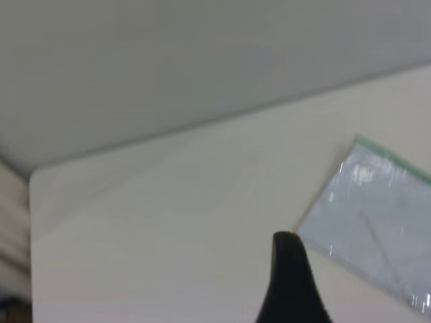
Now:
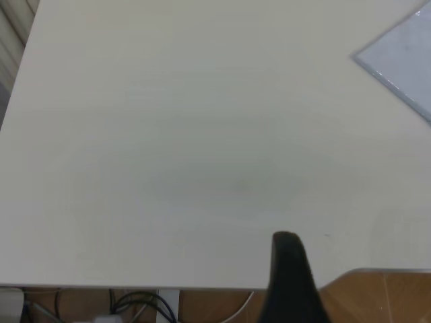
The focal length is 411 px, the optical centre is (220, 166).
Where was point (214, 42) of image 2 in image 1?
[180, 254]
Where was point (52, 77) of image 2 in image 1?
out of view
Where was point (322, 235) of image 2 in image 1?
out of view
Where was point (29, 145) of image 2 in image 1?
out of view
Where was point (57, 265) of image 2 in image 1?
out of view
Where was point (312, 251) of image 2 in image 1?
out of view
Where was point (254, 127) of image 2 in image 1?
out of view
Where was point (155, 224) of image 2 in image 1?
out of view
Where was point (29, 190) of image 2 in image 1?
out of view
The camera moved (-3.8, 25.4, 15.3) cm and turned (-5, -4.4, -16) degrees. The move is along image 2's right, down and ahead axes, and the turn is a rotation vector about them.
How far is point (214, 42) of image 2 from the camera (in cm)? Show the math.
Same point in image 1: (180, 254)
Lens distortion: small
With the camera's turn undone = (180, 254) rotated by (5, 4.4, 16) degrees = (194, 207)
Shift in y = 207 − 42 = 165 px
Pixels from centre = 207 − 166 = 41 px
Depth = (focal length × move down − pixels from centre × move ahead) ÷ shift = (411 × 25.4 − 41 × 15.3) ÷ 165 = (10439.4 − 627.3) ÷ 165 = 9812.1 ÷ 165 = 59.5 cm
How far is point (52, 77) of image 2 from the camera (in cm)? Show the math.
Same point in image 1: out of view, so can't triangulate
Estimated depth ≈ 57.1 cm
